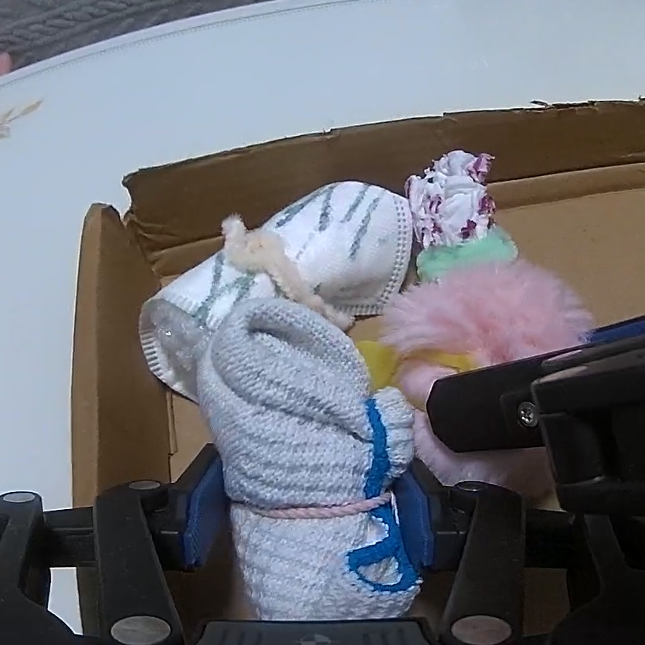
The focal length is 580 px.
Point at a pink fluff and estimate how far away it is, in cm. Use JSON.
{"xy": [477, 305], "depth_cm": 15.9}
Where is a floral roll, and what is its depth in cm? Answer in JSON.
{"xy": [450, 200], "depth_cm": 18.1}
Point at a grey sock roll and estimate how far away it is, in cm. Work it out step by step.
Position in the image: (293, 424)
Edge pixels: (222, 462), (413, 453)
Size in pixels = sqrt((413 - 222)^2 + (462 - 453)^2) = 191 px
True size: about 4.5 cm
Depth = focal length * true size / size in pixels = 580 * 4.5 / 191 = 13.7 cm
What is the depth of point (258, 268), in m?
0.17
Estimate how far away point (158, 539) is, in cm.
9.8
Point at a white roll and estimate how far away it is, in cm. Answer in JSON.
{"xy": [316, 259], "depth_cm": 17.4}
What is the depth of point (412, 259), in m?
0.19
